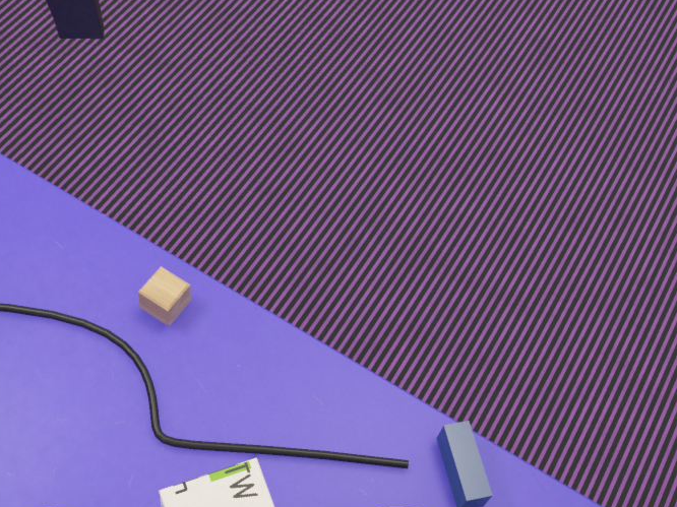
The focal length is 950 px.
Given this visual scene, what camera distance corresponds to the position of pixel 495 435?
167.4 cm

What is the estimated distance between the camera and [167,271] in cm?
68.7

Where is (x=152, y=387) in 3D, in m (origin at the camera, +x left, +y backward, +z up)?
(0.129, -0.662, -0.093)

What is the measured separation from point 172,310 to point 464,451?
0.745ft

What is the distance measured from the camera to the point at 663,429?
5.640 ft

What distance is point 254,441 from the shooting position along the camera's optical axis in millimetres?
656

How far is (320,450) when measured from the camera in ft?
2.143

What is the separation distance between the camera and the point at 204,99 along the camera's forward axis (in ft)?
6.540

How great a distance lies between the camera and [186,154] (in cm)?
191.3

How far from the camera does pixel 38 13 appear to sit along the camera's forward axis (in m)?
2.062

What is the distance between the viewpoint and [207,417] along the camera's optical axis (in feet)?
2.168

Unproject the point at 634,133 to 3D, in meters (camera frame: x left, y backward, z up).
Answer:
(-0.648, -2.087, 0.262)

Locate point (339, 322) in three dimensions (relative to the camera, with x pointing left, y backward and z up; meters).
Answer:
(-0.001, -1.755, -0.127)
